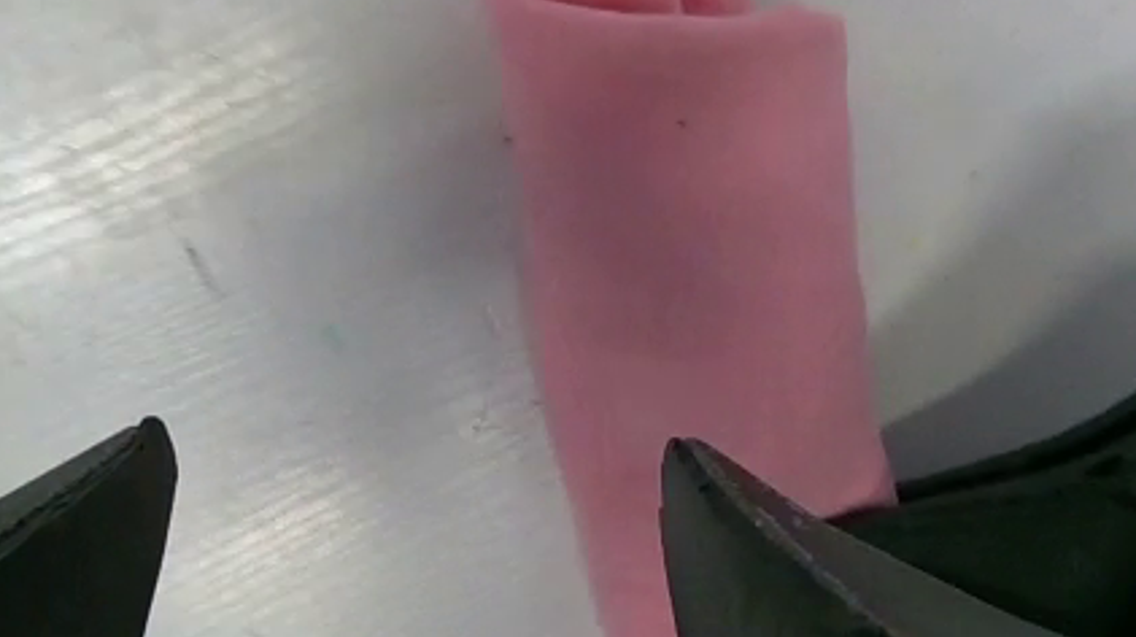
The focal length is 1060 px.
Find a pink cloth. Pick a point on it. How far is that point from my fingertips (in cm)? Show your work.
Where the fingertips would meet: pixel (412, 456), depth ~ 14.9 cm
Pink cloth: pixel (678, 114), depth ~ 21.8 cm
Ahead = object depth - fingertip depth = 21.8 - 14.9 = 6.9 cm
Right of the fingertips ~ 5.2 cm
Down from the fingertips ~ -6.2 cm
Distance = sqrt(ahead**2 + right**2 + down**2) = sqrt(6.9**2 + 5.2**2 + (-6.2)**2) = 10.6 cm
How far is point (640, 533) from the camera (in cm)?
26.0
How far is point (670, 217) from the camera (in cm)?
22.8
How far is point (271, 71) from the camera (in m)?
0.23
